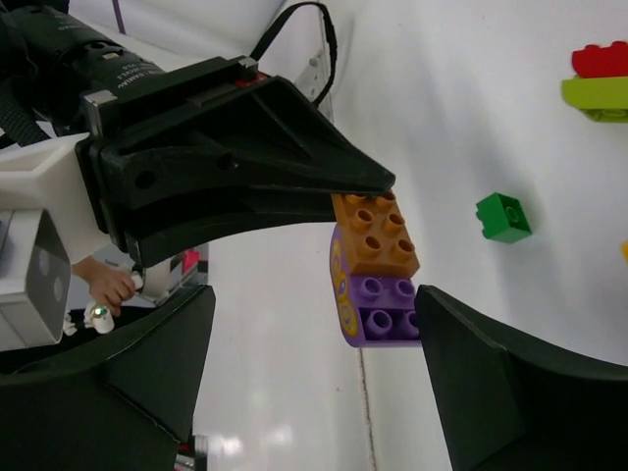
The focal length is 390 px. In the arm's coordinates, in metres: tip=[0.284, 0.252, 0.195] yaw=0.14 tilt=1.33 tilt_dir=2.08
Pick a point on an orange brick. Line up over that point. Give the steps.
Orange brick: pixel (376, 239)
Spot straight below the gripper: (358, 299)
Error right in the image ≈ 0.004 m
Error up in the image ≈ 0.027 m
Image right, in the arm's axes = (cos(yaw), sin(yaw)) = (cos(0.14), sin(0.14)) = (0.990, 0.140)
Image up, in the arm's axes = (-sin(yaw), cos(yaw)) = (-0.140, 0.990)
Move = error right × image right + error up × image up = 0.004 × (0.990, 0.140) + 0.027 × (-0.140, 0.990) = (0.000, 0.027) m
Target = tip + move = (0.284, 0.252) + (0.000, 0.027) = (0.284, 0.279) m
Length of the move = √(0.000² + 0.027²) = 0.027 m
Already lined up (within 0.02 m)? 0.027 ≥ 0.02, so no
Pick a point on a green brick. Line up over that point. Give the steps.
Green brick: pixel (500, 213)
Spot straight below the gripper: (358, 299)
Error right in the image ≈ -0.021 m, after correcting for the viewing angle (in raw pixels, the point is right of the landing spot)
Error up in the image ≈ 0.076 m
Image right, in the arm's axes = (cos(yaw), sin(yaw)) = (cos(0.14), sin(0.14)) = (0.990, 0.140)
Image up, in the arm's axes = (-sin(yaw), cos(yaw)) = (-0.140, 0.990)
Move = error right × image right + error up × image up = -0.021 × (0.990, 0.140) + 0.076 × (-0.140, 0.990) = (-0.031, 0.072) m
Target = tip + move = (0.284, 0.252) + (-0.031, 0.072) = (0.253, 0.324) m
Length of the move = √((-0.031)² + 0.072²) = 0.078 m
Already lined up (within 0.02 m)? 0.078 ≥ 0.02, so no
